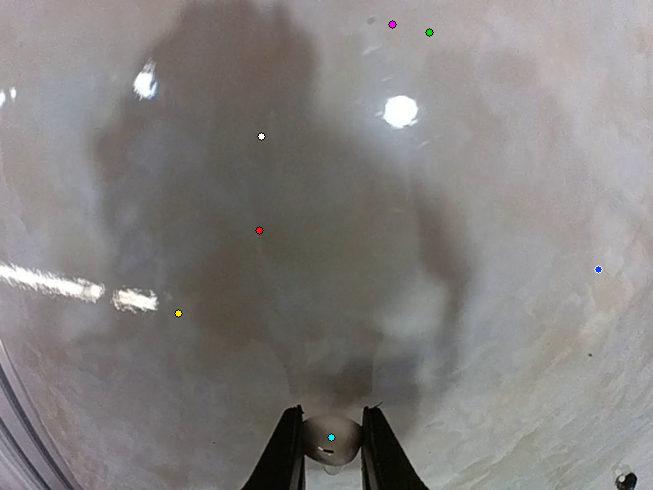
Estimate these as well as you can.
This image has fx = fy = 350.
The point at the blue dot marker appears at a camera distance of 0.087 metres.
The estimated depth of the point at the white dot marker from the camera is 0.071 metres.
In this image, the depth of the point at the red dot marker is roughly 0.079 metres.
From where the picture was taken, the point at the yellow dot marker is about 0.086 metres away.
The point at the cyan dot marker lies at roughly 0.083 metres from the camera.
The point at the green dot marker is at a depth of 0.063 metres.
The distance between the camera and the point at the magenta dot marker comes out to 0.063 metres.
